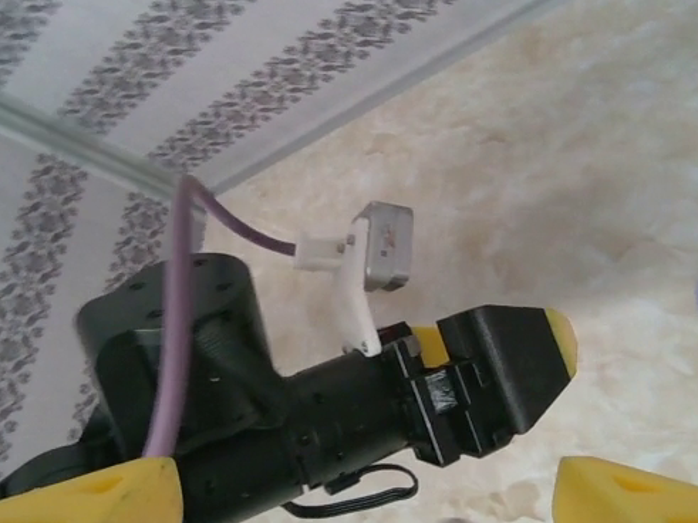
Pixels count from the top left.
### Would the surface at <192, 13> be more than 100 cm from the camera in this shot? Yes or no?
no

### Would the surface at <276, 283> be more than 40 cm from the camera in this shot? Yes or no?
yes

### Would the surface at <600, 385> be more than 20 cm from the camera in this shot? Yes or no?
yes

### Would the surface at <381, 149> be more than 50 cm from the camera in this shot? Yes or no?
yes

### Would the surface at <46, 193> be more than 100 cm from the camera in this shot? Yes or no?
no

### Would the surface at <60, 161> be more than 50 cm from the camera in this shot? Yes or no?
yes

